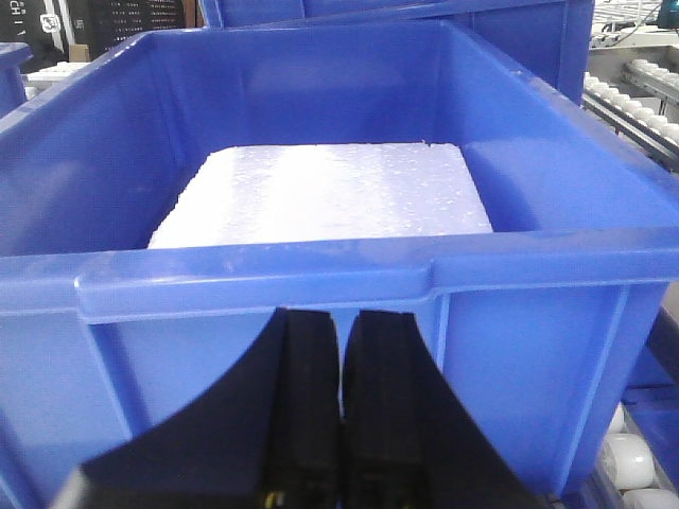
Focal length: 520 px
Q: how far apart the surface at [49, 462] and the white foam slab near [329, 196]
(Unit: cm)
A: 25.9 centimeters.
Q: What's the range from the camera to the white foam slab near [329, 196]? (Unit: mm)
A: 424 millimeters.
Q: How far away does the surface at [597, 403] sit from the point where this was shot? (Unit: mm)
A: 242 millimeters.
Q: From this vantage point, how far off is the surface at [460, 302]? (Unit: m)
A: 0.203 meters.
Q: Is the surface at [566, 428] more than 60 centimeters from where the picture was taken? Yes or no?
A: No.
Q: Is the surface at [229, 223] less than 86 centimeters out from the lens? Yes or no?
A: Yes.
